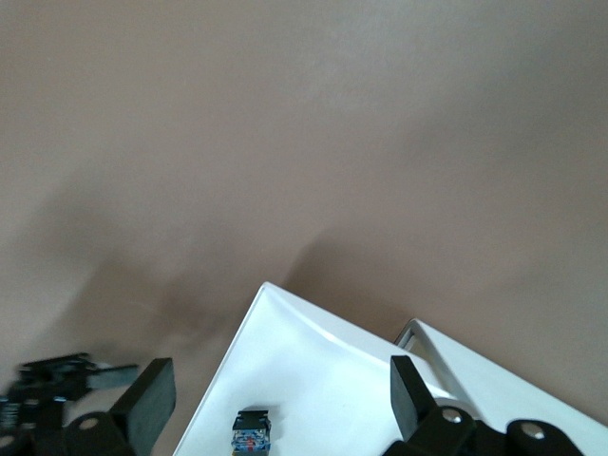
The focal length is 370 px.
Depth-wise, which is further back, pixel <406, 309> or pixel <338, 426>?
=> Pixel <406, 309> sits farther back.
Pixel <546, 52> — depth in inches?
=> Maybe 15.3 inches.
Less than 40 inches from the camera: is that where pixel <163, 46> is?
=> yes
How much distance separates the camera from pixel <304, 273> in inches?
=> It's roughly 17.3 inches from the lens.
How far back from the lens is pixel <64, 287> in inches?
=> 17.6 inches from the camera.
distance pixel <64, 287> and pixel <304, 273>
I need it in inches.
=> I get 11.6 inches.
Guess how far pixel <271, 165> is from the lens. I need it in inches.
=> 16.3 inches.
